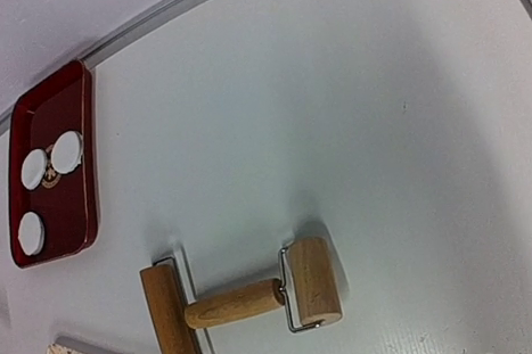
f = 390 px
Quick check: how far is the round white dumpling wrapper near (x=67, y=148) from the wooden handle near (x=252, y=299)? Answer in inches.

Approximately 11.8 inches.

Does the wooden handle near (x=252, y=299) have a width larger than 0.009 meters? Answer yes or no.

yes

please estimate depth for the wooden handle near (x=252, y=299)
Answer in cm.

The wooden handle near (x=252, y=299) sits about 28.7 centimeters away.

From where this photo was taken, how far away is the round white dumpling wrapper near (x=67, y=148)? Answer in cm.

It's 40.5 centimeters away.

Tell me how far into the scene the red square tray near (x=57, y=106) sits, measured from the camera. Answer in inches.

I'd say 17.3 inches.

